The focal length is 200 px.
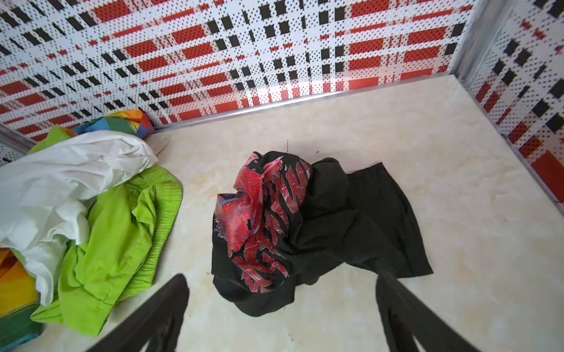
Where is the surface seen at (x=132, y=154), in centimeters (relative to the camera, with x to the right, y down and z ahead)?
(-29.2, -3.9, 39.6)

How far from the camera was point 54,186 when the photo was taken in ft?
1.006

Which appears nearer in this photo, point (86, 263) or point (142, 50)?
point (86, 263)

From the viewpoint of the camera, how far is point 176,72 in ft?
1.573

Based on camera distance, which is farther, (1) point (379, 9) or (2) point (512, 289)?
(1) point (379, 9)

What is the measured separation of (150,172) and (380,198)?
459 mm

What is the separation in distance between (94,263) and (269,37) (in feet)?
1.589

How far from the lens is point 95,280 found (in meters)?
0.300

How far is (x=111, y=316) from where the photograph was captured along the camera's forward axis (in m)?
0.322

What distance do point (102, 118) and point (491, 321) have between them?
83.7cm

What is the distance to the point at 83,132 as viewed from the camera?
53.7cm

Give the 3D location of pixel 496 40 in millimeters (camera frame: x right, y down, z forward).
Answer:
(396, -234, 362)

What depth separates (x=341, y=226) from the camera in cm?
24.2

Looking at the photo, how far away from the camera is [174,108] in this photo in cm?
56.6

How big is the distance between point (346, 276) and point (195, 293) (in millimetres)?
225

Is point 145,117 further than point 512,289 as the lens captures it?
Yes

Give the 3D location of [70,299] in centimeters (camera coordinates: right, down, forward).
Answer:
(-30.2, 16.5, 29.6)

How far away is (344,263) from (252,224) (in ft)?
0.481

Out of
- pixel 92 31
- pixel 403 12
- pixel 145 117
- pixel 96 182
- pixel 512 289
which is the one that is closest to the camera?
pixel 512 289

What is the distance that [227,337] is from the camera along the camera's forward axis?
0.894ft

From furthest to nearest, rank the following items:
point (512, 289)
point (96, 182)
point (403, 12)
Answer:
point (403, 12), point (96, 182), point (512, 289)

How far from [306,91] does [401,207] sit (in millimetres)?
345

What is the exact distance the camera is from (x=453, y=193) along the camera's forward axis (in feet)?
0.973
